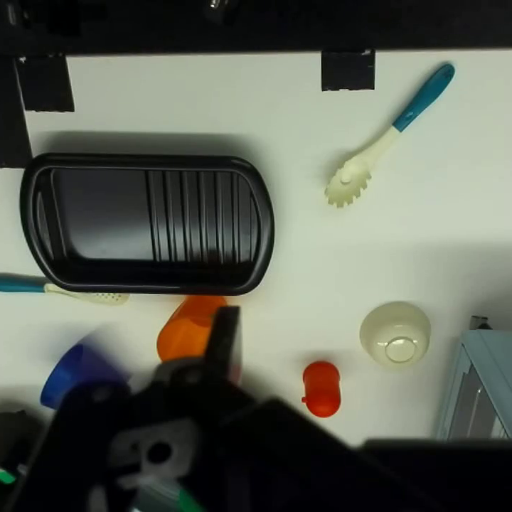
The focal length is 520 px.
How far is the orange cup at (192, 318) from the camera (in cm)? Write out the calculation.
Actual size ≈ 7.4 cm
Endpoints: (174, 359), (203, 296)
Size in the image = √((203 − 174)² + (359 − 296)²) = 69 px
Distance = focal length × actual size ÷ size in the image = 520 × 7.4 ÷ 69 = 55.8 cm
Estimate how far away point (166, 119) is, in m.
0.510
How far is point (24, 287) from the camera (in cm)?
58.3
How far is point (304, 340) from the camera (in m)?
0.624
